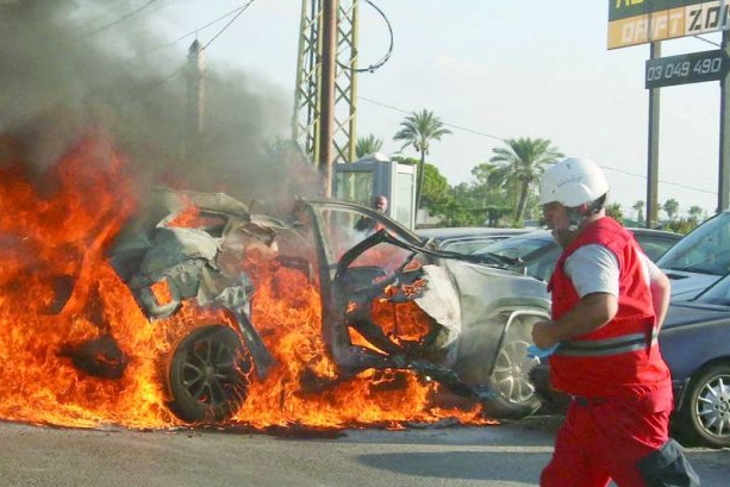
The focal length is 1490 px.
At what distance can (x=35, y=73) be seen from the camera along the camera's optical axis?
36.5 feet

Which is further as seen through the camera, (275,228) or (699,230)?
(699,230)

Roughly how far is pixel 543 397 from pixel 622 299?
5.93 meters

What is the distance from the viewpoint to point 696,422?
10.9 meters

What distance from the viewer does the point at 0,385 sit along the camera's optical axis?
10.5 metres

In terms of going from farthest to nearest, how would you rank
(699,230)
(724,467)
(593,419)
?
(699,230)
(724,467)
(593,419)

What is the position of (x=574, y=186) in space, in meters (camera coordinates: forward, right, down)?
(5.84, 0.80, -0.22)

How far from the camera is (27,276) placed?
409 inches

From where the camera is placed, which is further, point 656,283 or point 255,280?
point 255,280

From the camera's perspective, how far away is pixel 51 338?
10.3 m

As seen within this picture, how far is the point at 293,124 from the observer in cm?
1426

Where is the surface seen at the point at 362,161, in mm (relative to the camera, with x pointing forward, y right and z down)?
(29541, -59, -1623)

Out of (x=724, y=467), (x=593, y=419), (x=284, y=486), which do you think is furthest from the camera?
(x=724, y=467)

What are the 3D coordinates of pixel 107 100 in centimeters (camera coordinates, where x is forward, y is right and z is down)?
(1138, -198, -110)

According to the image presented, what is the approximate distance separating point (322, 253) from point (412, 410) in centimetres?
151

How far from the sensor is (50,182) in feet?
35.4

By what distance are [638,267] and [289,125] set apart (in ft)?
27.5

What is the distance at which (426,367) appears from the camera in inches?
435

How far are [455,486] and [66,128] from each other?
420 cm

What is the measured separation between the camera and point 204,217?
34.5ft

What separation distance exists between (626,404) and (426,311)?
536 centimetres

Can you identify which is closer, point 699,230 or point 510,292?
point 510,292

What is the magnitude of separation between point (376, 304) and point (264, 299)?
835 mm
